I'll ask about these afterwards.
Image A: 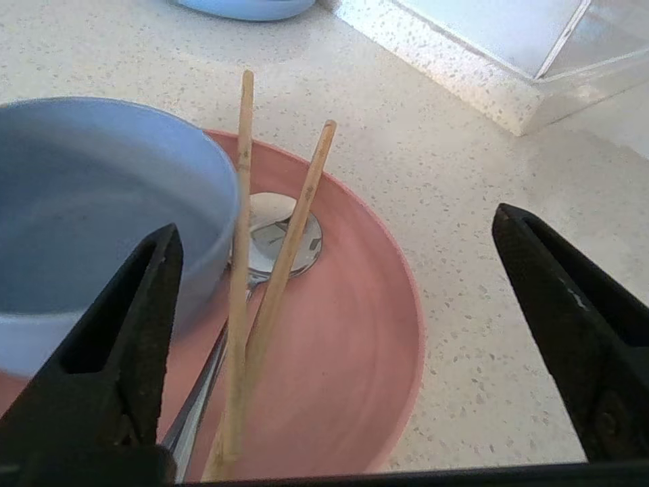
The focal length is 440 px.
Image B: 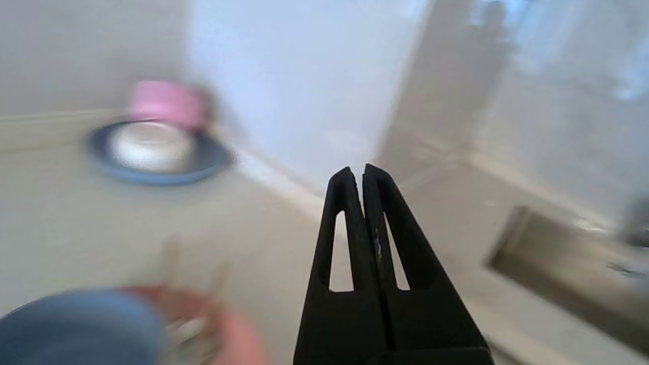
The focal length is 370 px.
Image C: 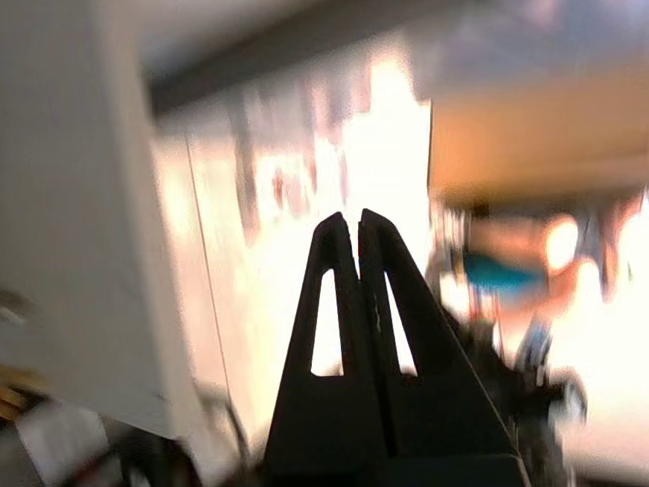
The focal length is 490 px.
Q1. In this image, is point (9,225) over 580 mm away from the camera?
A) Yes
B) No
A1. B

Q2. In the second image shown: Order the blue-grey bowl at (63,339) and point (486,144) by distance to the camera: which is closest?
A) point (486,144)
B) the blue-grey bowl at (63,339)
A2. B

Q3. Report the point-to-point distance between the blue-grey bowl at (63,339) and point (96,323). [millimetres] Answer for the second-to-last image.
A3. 25 mm

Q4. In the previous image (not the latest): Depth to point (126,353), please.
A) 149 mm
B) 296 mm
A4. B

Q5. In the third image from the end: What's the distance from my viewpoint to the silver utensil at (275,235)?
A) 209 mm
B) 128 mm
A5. A

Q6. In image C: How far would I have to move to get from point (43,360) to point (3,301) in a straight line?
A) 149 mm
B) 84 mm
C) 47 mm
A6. C

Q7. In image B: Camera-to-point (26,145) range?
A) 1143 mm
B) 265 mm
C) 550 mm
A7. C

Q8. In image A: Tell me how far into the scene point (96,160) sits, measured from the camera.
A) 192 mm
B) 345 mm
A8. A

